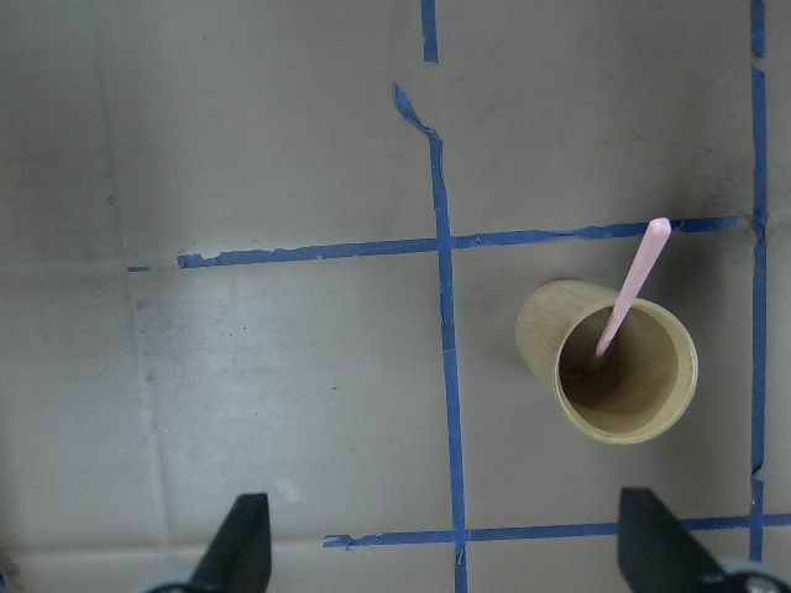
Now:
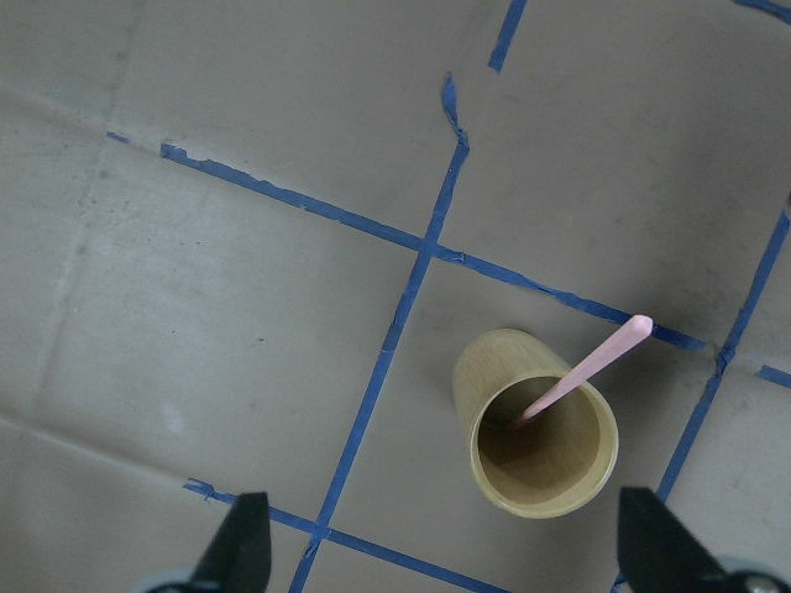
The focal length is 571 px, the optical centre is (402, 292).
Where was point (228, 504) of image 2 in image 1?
[370, 546]
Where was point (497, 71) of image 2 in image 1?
[435, 61]
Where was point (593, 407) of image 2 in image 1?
[655, 318]
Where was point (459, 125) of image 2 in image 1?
[423, 124]
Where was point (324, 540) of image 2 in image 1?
[468, 542]
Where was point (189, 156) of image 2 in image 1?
[205, 257]
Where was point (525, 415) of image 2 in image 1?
[598, 353]
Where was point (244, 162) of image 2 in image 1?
[253, 241]
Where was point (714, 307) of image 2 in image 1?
[728, 180]
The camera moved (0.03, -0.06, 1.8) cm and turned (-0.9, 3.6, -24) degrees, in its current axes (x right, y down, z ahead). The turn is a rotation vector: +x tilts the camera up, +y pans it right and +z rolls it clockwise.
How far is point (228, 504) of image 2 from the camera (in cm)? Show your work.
In image 1: (370, 546)
Lens distortion: small
Without the rotation = (370, 546) rotated by (0.9, -3.6, 24) degrees = (236, 496)
Shift in x = 236 - 228 = 8 px, too small to triangulate
Depth: about 45.3 cm
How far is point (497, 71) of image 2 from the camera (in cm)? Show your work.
In image 1: (435, 61)
Lens distortion: small
Without the rotation = (435, 61) rotated by (0.9, -3.6, 24) degrees = (493, 78)
Shift in y = 78 - 71 = 7 px, too small to triangulate
Depth: about 40.7 cm
